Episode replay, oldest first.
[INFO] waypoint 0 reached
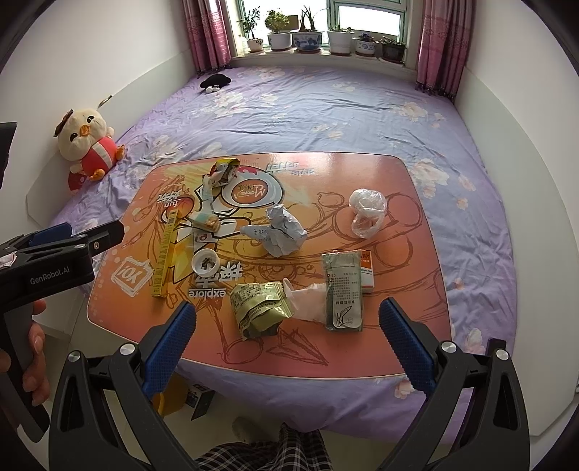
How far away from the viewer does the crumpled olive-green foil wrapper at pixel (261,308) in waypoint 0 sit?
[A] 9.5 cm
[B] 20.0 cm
B
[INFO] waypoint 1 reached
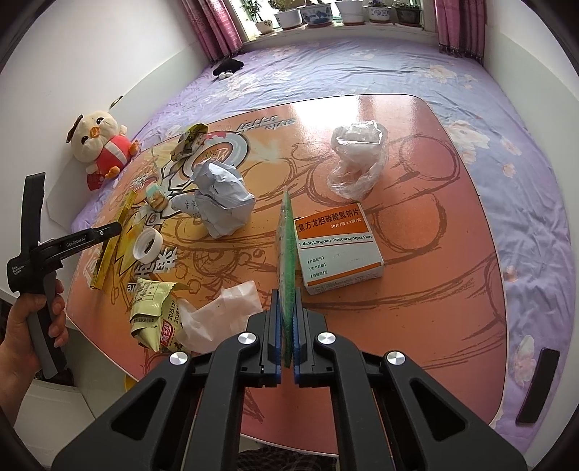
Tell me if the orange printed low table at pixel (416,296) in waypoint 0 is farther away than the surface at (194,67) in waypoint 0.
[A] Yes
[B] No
B
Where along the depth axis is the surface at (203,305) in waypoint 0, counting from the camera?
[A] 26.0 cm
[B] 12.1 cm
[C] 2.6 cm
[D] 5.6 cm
A
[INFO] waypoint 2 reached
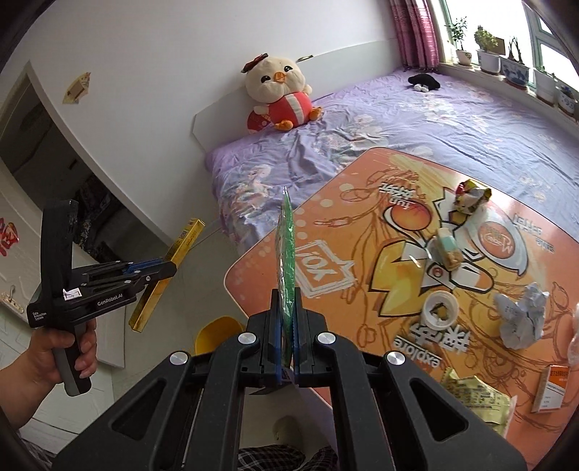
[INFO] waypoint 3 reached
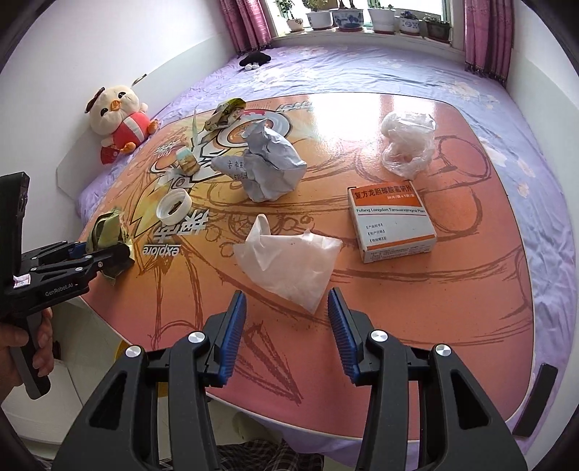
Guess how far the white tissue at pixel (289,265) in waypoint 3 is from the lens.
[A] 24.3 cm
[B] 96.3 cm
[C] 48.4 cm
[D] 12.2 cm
D
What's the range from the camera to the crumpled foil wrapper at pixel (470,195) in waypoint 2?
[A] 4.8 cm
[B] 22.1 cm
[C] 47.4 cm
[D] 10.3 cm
B
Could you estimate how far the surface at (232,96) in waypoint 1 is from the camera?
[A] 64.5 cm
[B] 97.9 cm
B
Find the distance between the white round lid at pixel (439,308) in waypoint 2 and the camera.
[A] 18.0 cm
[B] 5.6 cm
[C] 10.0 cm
A
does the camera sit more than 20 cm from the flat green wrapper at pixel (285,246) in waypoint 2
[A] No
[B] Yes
A
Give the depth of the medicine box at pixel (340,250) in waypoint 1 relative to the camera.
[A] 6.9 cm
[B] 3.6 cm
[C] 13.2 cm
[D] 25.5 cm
C
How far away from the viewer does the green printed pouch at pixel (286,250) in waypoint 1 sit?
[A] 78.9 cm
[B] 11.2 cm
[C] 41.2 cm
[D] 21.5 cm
B
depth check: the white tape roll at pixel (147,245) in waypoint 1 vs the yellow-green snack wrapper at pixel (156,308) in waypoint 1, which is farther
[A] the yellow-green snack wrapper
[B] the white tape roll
B
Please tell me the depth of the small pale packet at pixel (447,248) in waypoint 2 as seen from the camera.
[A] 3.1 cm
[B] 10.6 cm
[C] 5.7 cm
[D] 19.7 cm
D
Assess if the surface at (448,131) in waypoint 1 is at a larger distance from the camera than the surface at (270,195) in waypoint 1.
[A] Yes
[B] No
A
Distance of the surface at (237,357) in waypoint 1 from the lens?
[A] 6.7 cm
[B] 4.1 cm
A
